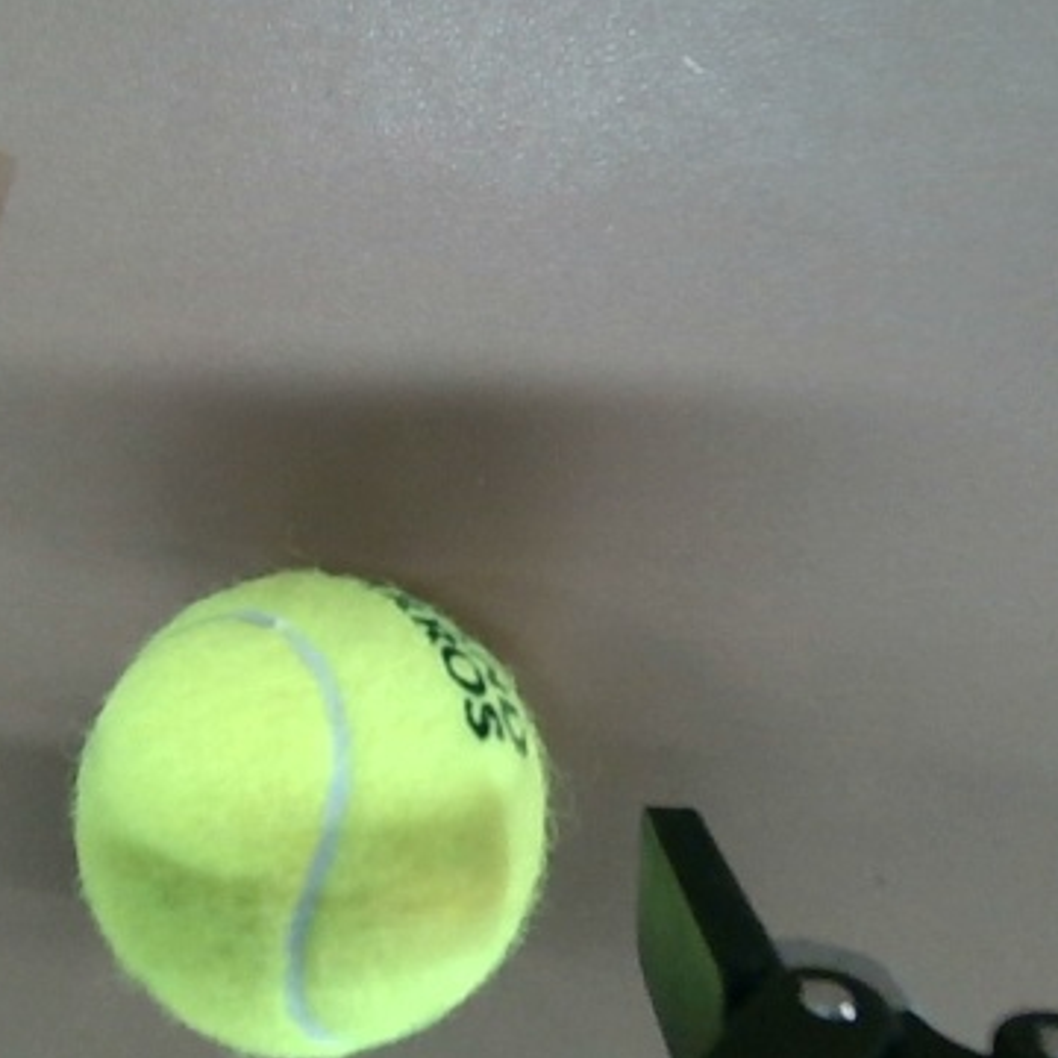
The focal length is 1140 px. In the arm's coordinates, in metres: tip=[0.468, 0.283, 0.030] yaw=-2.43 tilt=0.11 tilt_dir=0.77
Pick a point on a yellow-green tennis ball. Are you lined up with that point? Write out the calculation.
Yellow-green tennis ball: at (310, 812)
Where the gripper would land: (317, 835)
Error right in the picture ≈ 0.001 m
Error up in the picture ≈ 0.011 m
Picture right, in the arm's axes = (cos(yaw), sin(yaw)) = (cos(-2.43), sin(-2.43)) = (-0.757, -0.653)
Picture up, in the arm's axes = (-sin(yaw), cos(yaw)) = (0.653, -0.757)
Move = error right * picture right + error up * picture up = 0.001 * (-0.757, -0.653) + 0.011 * (0.653, -0.757) = (0.006, -0.009) m
New position = tip + move = (0.468, 0.283) + (0.006, -0.009) = (0.474, 0.274) m
Length of the move = sqrt(0.006^2 + (-0.009)^2) = 0.011 m
Lined up (within 0.02 m)? 0.011 < 0.02, so yes
